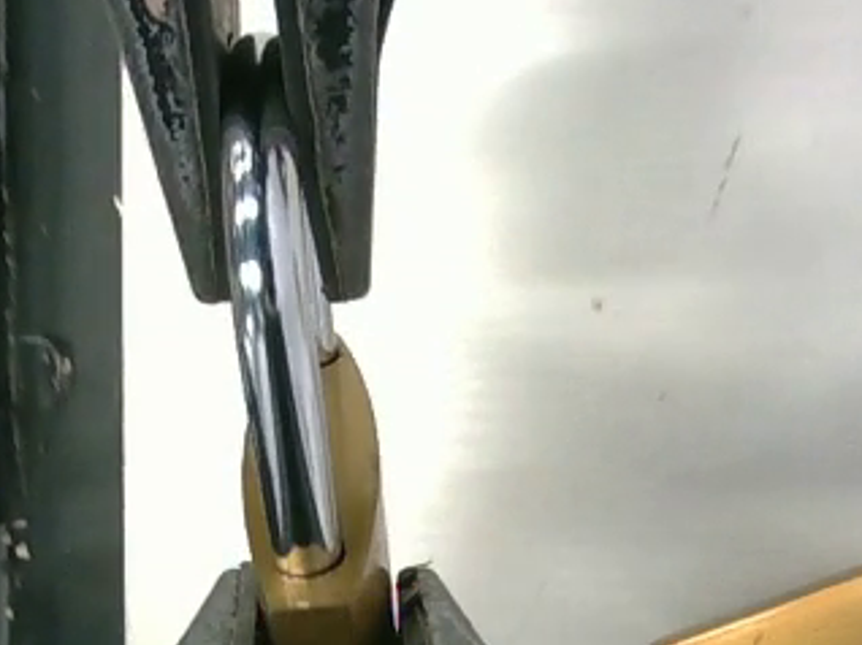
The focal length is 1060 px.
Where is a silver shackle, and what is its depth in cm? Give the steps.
Pixel: (283, 323)
Edges: (246, 98), (324, 568)
Size in the image = √((324 - 246)² + (568 - 98)²) = 476 px
Actual size ≈ 4.8 cm
Distance = focal length × actual size / size in the image = 1060 × 4.8 / 476 = 10.7 cm
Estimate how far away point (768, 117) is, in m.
0.195
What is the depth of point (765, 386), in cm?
19.7
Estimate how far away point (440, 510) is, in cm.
21.9
